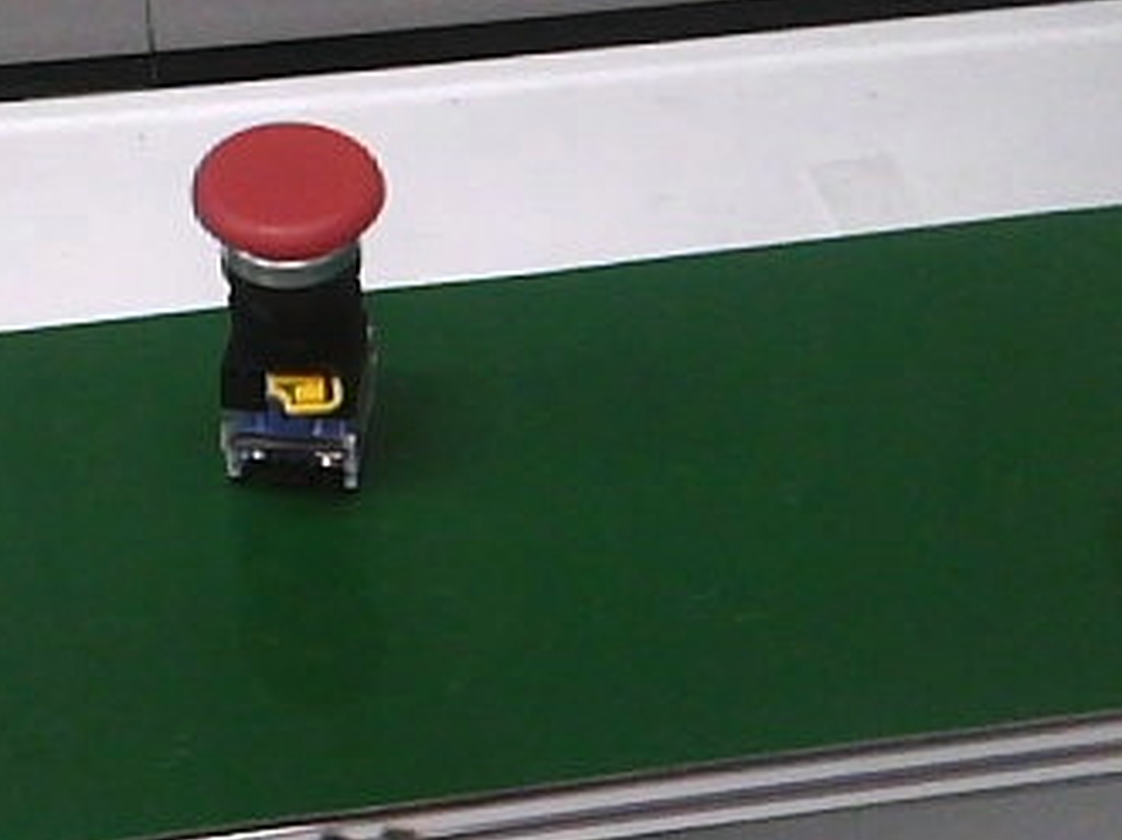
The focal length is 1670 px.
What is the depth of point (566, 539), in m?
0.364
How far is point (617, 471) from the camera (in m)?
0.377
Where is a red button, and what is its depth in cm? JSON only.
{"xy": [287, 192], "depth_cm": 32.2}
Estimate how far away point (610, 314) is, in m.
0.411
